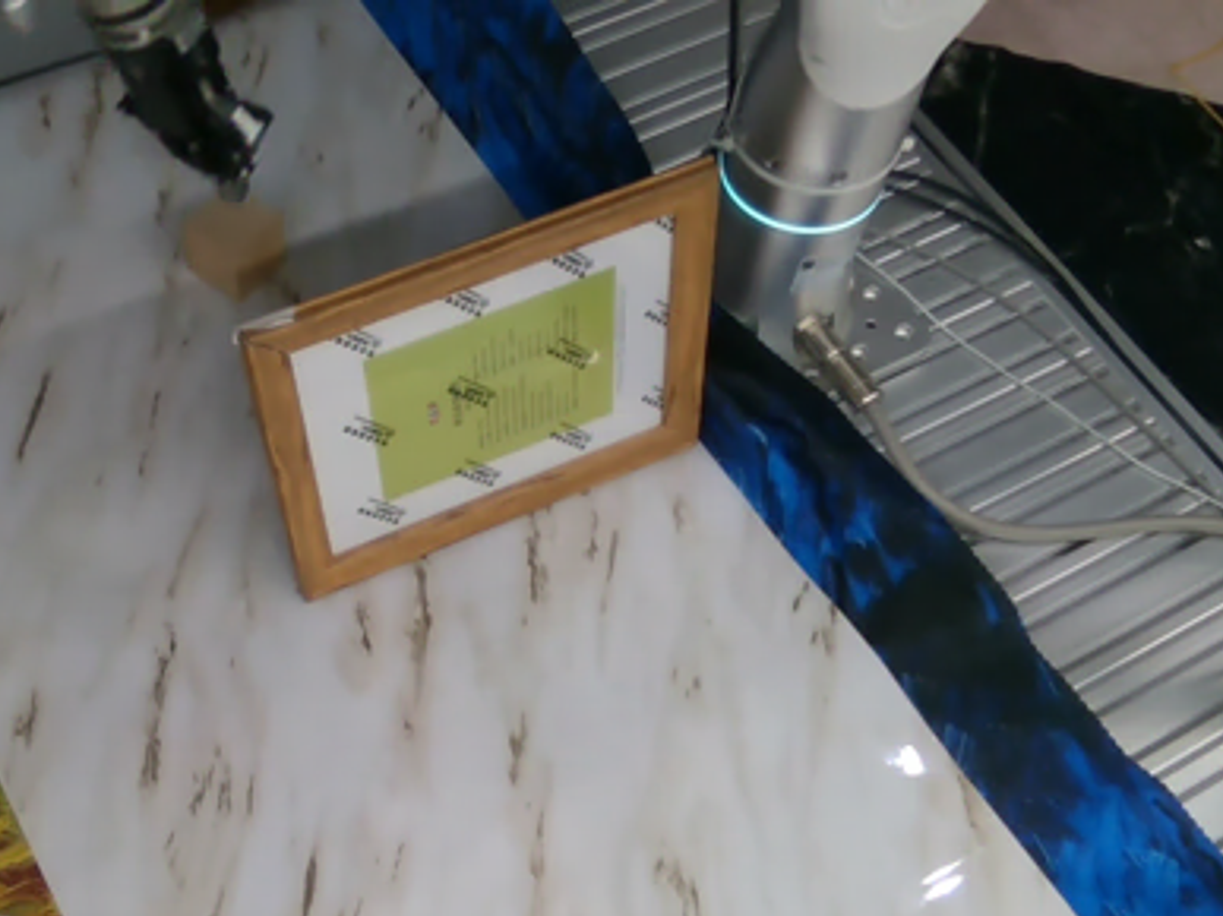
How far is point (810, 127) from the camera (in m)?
0.991
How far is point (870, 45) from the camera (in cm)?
91.7
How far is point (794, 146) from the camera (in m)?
1.010
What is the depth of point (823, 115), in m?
0.978
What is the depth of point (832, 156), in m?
1.008
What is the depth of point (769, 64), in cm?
98.8
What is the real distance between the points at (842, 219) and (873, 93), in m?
0.128
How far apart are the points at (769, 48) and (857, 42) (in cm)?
8.4
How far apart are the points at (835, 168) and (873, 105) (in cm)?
5.9
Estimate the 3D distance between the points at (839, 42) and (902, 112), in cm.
9.6
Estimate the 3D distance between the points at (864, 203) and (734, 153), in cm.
10.2
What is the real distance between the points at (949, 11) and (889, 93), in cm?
7.3
